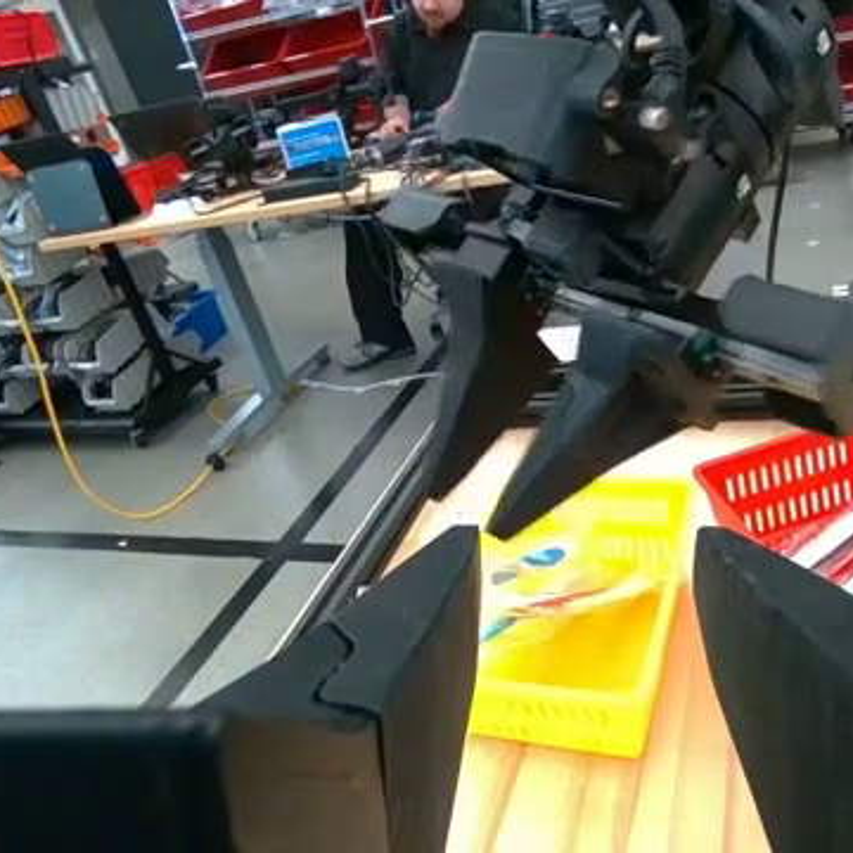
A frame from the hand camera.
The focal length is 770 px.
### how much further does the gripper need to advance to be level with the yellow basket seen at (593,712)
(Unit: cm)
Approximately 16.1 centimeters.

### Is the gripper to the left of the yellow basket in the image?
Yes.

